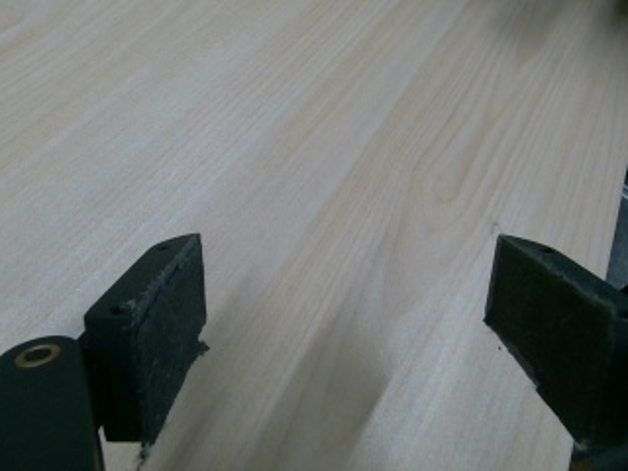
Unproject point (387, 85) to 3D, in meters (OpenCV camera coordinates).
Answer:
(0.032, -0.065, 0.185)

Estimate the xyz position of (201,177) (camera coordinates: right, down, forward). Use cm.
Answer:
(-3.7, -1.9, 13.9)

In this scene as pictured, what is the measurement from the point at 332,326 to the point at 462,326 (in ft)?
0.15

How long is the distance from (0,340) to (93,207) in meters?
0.04

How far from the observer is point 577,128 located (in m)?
0.21

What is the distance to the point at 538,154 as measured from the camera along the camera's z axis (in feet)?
0.62

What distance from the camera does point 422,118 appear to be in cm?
18.1

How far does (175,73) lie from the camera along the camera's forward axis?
0.513 ft

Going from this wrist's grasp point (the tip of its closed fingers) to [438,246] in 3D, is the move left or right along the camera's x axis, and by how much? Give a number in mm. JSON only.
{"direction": "right", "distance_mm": 35}

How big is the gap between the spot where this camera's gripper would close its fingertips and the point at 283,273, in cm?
2.7

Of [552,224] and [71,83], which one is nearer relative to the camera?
[71,83]

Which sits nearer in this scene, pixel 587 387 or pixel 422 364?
pixel 587 387

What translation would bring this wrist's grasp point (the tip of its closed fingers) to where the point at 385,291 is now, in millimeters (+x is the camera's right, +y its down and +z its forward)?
(14, 12, 26)

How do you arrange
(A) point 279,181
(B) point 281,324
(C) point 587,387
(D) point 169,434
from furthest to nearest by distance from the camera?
1. (A) point 279,181
2. (B) point 281,324
3. (D) point 169,434
4. (C) point 587,387

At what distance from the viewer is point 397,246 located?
14.7 cm

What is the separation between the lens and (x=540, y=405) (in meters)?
0.14

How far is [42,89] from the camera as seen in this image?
138 mm

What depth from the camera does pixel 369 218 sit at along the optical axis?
0.15 meters

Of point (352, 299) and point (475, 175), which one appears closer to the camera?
point (352, 299)

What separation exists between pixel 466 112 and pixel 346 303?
0.11 metres

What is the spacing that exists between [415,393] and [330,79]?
12.5 cm

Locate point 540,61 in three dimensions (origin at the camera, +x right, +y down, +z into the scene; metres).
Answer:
(0.120, -0.092, 0.225)

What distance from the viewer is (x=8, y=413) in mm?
51

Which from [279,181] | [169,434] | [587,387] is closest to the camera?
[587,387]

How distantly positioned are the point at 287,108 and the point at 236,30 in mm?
45

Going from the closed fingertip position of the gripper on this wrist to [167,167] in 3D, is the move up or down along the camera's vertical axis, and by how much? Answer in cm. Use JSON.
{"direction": "up", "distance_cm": 2.8}
